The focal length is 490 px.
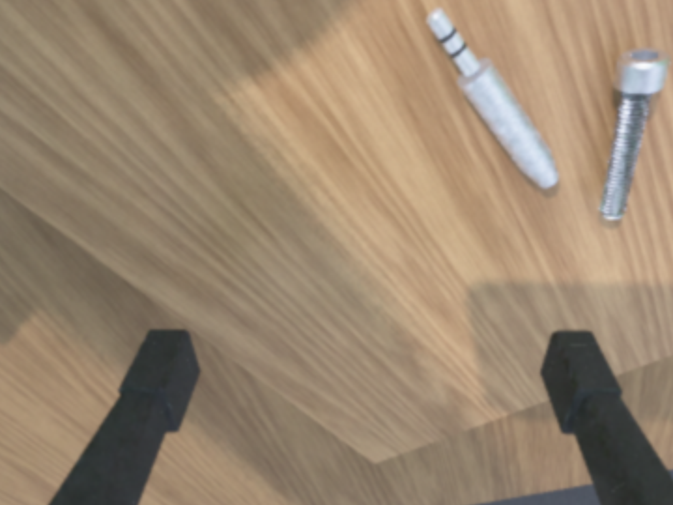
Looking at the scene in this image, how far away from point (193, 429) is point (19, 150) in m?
0.116

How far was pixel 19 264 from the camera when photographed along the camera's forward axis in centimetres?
13.3

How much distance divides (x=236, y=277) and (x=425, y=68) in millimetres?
72

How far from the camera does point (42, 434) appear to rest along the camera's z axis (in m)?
0.185

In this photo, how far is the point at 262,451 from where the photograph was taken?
198mm

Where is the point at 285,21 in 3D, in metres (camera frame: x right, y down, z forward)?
(-0.009, -0.043, 0.094)

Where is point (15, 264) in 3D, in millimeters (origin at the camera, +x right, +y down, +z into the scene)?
(-82, 3, 133)

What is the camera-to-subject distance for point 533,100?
104 millimetres

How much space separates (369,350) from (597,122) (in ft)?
0.300

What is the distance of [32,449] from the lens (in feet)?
0.627

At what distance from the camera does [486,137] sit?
0.109 m

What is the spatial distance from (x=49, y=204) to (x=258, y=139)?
2.06 inches

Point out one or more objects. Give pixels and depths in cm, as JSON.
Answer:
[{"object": "bolt", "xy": [630, 122], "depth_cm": 10.0}, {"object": "plug", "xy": [496, 105], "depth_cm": 9.7}]

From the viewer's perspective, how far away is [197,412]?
0.179m

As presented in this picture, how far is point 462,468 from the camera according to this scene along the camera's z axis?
0.213 m
